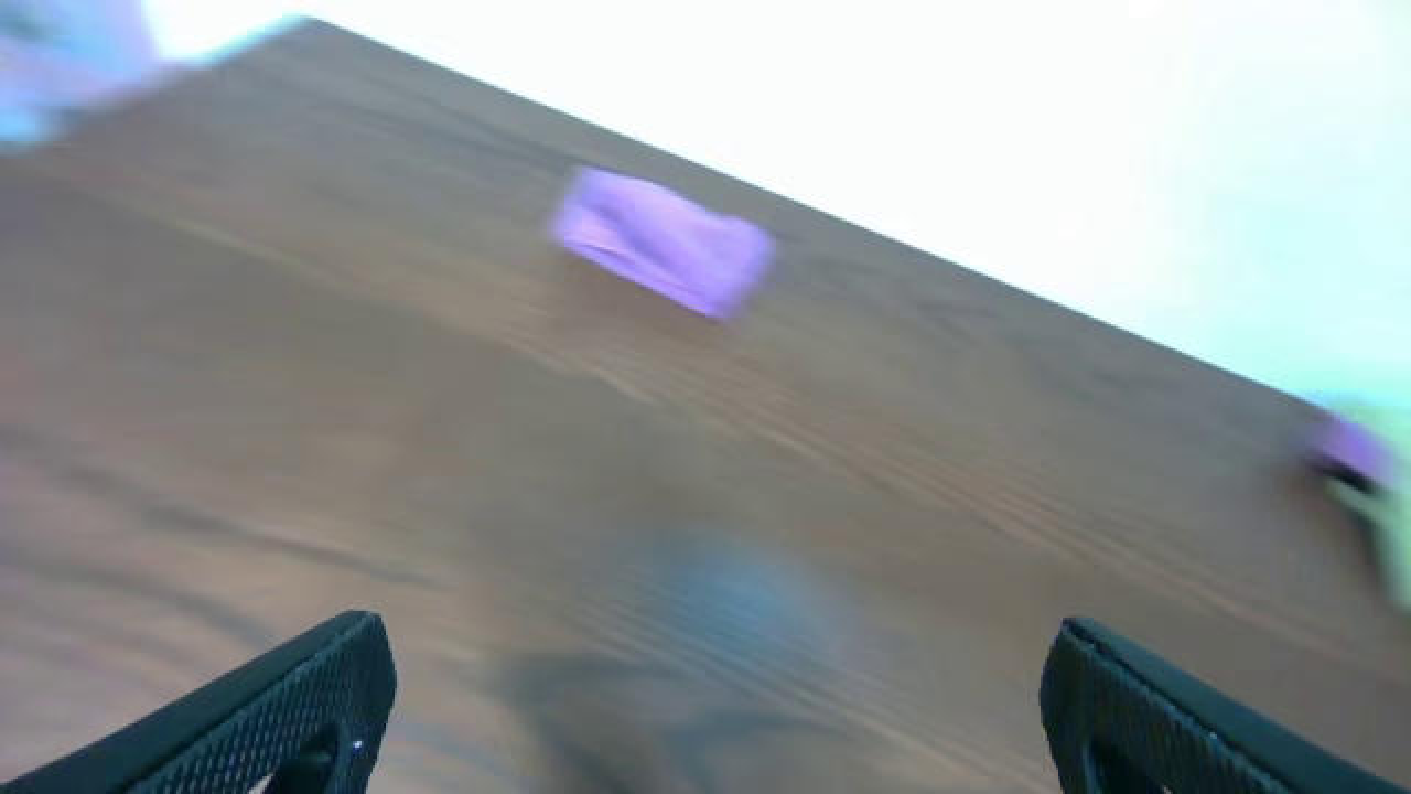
End to end, the purple cloth near <693, 252> spans about 7in.
In camera coordinates, the purple cloth near <693, 252> has a depth of 24in.
